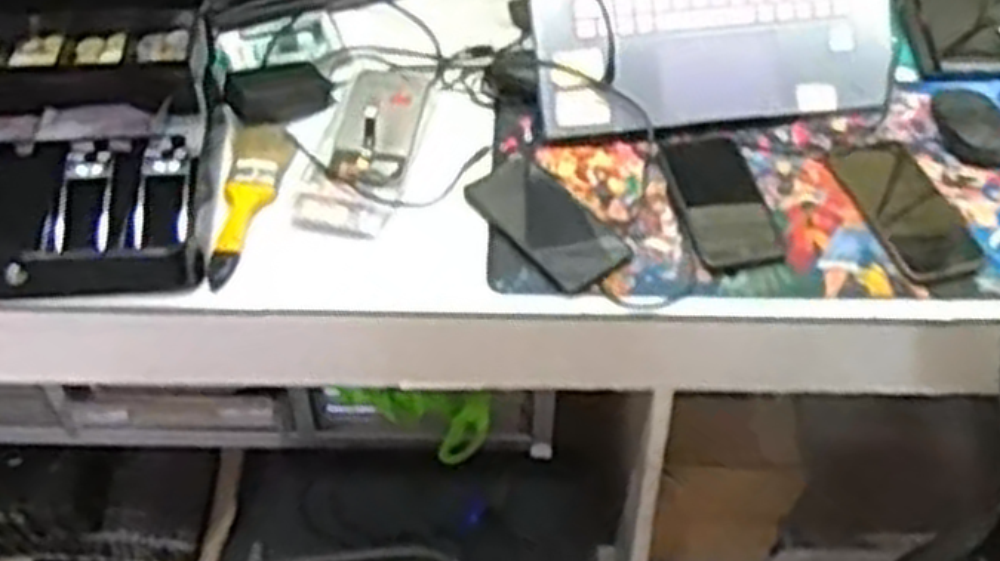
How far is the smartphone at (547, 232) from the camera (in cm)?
107.2
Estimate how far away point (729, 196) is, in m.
1.081
